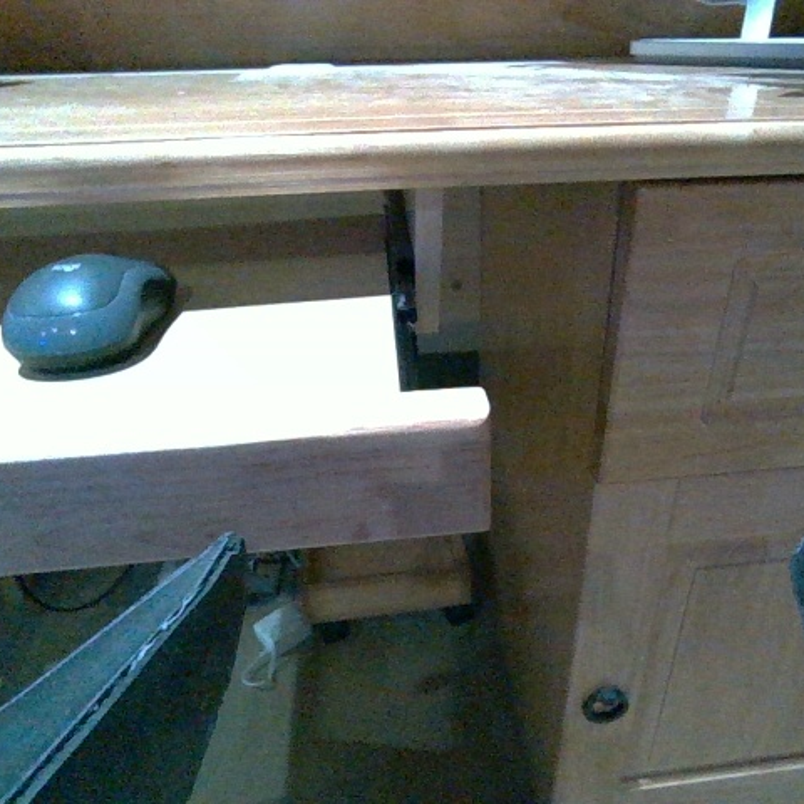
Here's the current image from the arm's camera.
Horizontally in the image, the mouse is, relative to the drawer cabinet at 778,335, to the left.
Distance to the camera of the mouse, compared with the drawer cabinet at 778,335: closer.
